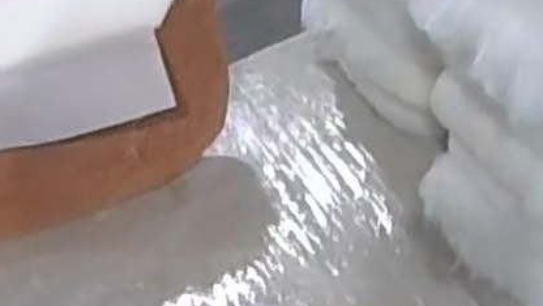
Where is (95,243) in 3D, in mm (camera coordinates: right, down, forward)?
(-161, 84, 860)

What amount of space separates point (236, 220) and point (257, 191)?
0.135 ft

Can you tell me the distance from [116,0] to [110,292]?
25.1 cm

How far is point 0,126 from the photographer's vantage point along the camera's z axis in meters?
0.806

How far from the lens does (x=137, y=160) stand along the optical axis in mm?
844

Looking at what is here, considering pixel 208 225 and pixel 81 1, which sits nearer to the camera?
pixel 81 1

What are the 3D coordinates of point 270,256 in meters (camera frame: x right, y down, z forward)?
(0.000, 0.092, 0.827)

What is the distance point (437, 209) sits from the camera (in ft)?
2.584

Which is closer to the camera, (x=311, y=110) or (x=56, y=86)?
(x=56, y=86)

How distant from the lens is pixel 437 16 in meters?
0.653

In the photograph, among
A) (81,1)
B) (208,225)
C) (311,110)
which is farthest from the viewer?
(311,110)

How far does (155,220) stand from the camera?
870 millimetres

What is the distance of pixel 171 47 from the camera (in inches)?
32.86

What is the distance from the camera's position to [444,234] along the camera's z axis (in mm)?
785

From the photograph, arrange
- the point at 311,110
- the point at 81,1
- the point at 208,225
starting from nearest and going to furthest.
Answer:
the point at 81,1 → the point at 208,225 → the point at 311,110

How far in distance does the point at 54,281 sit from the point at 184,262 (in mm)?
117

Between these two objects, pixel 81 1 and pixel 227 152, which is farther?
pixel 227 152

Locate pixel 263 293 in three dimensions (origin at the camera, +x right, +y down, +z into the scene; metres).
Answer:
(-0.007, 0.121, 0.797)

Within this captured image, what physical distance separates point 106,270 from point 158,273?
48 millimetres

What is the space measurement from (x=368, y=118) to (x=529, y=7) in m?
0.355

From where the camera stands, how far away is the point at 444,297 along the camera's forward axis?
2.523ft

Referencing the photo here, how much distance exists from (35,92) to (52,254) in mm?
162

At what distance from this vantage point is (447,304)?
762 millimetres
